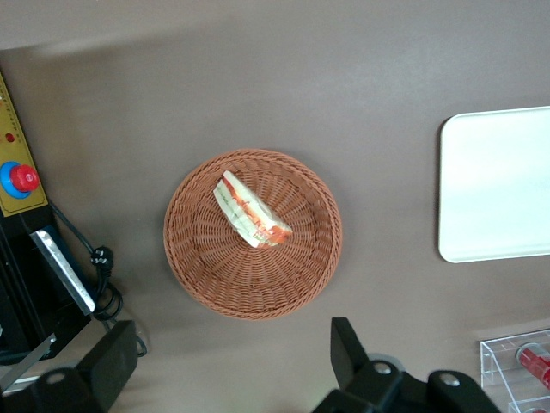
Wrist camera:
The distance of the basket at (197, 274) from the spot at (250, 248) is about 0.105 m.
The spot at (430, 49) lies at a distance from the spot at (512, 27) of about 0.131 m.
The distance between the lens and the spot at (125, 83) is 0.545 m.
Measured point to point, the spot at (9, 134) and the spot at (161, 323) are 0.408 m apart.
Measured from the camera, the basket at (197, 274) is 0.588 m away.
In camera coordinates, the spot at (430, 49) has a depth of 0.536 m.
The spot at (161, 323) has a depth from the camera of 0.641 m.
